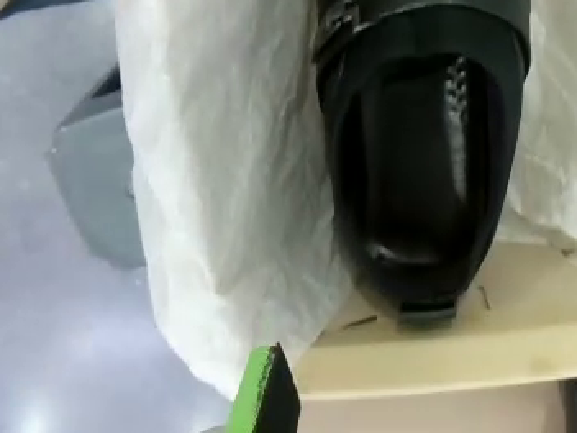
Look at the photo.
<question>Report the depth value at point (48,225).
Options: 1.449 m | 2.053 m</question>
<answer>1.449 m</answer>
<question>Now find how far point (264,405) is from point (48,225).
Options: 1.038 m | 1.461 m</question>
<answer>1.461 m</answer>
<question>What is the distance between point (168,59) and point (99,2), measured point to point?
Options: 4.155 m | 2.164 m | 0.587 m | 1.127 m</question>
<answer>1.127 m</answer>
<question>At what distance from the camera does point (484,414) appear?
Options: 0.659 m | 0.378 m</question>
<answer>0.378 m</answer>
